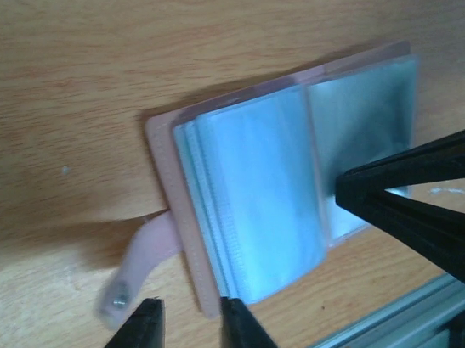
**Are the gripper fingertips closer than 9.5 cm to the card holder at pixel (245,272)?**
yes

